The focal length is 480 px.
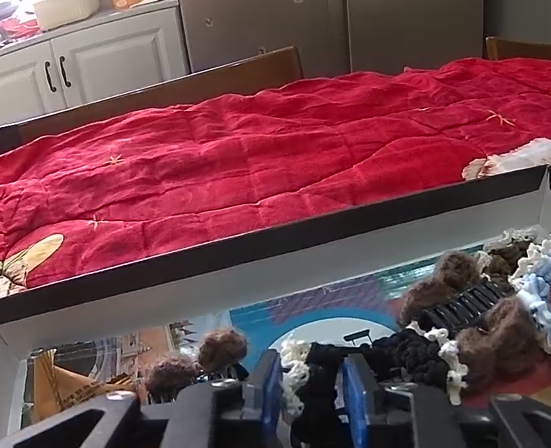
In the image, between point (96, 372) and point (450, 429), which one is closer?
point (450, 429)

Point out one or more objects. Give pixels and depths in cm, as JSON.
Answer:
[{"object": "shallow black box", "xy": [257, 237], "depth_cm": 22.5}, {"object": "black crocheted scrunchie", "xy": [322, 418], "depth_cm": 13.0}]

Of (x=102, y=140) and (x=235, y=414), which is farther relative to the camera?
(x=102, y=140)

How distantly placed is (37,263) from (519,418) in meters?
0.30

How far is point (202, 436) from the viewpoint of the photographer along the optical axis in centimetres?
7.7

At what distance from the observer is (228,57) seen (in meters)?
1.26

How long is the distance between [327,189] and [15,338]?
21.1cm

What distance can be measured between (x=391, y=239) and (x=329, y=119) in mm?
224

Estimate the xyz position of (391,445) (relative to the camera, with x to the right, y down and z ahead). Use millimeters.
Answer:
(23, 46, 89)

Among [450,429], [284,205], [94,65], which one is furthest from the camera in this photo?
[94,65]

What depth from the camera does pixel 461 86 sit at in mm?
470

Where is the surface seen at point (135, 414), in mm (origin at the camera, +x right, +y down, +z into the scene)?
(-29, 38, 88)

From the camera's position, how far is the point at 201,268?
0.729 ft

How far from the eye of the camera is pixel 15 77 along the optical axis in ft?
4.79

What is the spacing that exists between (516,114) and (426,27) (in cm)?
104.8

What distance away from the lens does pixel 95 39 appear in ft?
4.83

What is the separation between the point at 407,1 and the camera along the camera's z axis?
1.25 meters

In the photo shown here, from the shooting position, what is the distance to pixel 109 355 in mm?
209
